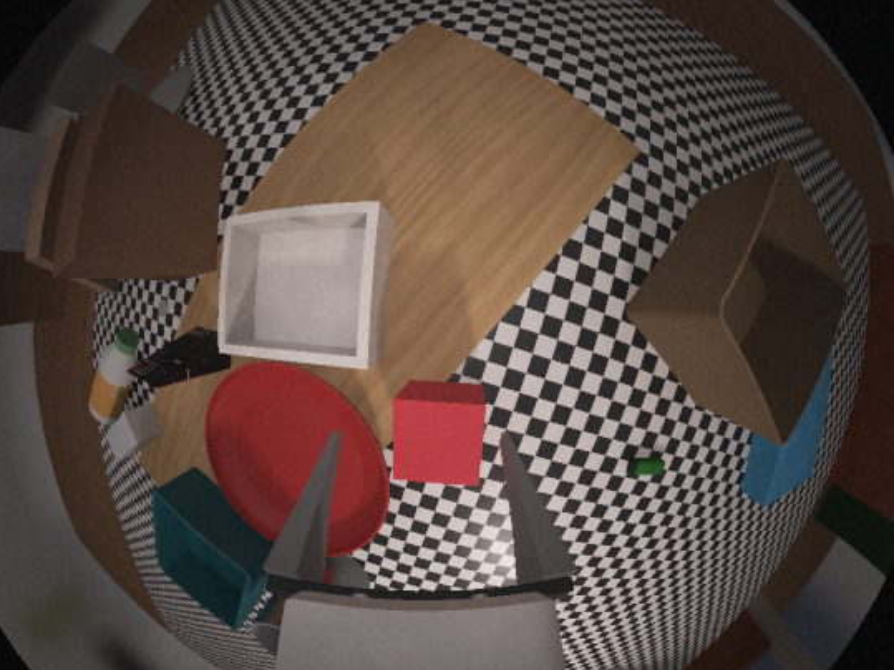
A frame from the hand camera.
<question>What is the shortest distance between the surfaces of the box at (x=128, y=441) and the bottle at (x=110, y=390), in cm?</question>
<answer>About 1.1 centimeters.</answer>
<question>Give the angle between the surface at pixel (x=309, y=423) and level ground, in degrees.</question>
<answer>About 0 degrees.</answer>
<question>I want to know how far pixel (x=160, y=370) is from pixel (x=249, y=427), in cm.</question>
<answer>About 10.0 centimeters.</answer>
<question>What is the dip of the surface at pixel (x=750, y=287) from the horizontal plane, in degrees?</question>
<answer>About 0 degrees.</answer>
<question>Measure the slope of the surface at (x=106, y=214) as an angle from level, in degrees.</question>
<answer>About 90 degrees.</answer>
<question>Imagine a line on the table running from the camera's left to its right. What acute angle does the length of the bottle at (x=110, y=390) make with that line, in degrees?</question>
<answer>About 40 degrees.</answer>
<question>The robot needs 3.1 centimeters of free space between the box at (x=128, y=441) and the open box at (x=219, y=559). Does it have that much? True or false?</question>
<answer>True.</answer>
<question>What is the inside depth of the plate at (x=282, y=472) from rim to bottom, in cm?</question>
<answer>About 1.9 centimeters.</answer>
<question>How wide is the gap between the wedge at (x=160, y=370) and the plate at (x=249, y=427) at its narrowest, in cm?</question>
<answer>About 1.0 centimeters.</answer>
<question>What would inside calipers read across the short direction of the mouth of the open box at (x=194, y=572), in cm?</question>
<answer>About 12.9 centimeters.</answer>
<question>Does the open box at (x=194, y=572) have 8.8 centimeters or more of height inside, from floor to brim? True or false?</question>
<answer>False.</answer>
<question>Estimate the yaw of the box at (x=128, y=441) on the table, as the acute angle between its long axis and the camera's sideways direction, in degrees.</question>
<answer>About 27 degrees.</answer>
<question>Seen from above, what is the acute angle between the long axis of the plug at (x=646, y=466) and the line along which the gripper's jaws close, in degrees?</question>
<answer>About 3 degrees.</answer>
